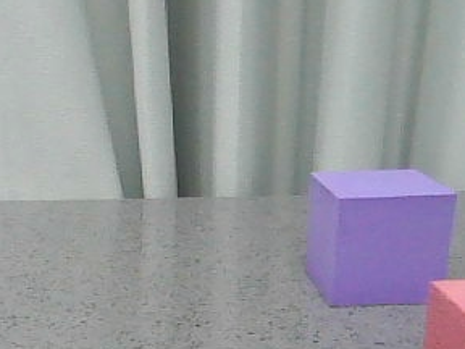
Input: 2 inches wide hole, the purple cube pass or not
Output: no
